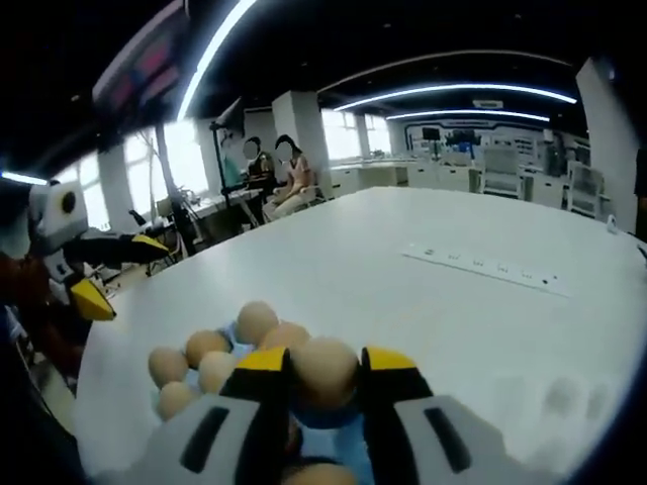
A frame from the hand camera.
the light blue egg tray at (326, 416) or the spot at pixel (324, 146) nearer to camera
the light blue egg tray at (326, 416)
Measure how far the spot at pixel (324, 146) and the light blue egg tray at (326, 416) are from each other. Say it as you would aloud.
four hundred seventy centimetres
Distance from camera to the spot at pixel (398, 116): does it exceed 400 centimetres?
yes
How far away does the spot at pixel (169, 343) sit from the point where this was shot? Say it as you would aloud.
twenty centimetres
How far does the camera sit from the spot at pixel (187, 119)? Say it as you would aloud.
three hundred centimetres
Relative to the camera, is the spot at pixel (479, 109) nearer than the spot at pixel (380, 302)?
no
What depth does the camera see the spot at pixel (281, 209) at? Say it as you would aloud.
one hundred ninety-seven centimetres
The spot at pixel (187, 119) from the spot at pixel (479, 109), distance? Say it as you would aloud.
seven hundred eighteen centimetres
